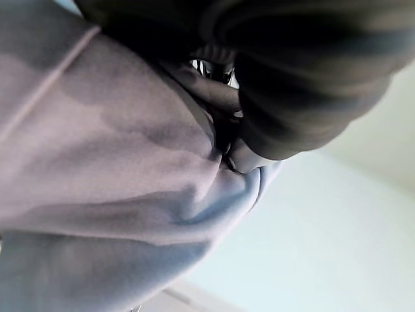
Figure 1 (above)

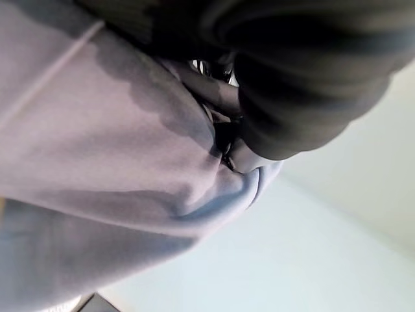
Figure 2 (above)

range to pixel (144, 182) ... 0.079 m.
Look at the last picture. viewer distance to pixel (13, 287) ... 0.069 m.
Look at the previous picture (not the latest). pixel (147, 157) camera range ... 0.078 m.
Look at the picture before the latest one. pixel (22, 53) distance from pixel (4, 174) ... 0.038 m.
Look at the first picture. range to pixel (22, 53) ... 0.063 m.
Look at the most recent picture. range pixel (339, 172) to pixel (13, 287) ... 1.109 m.
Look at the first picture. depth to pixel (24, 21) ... 0.064 m.
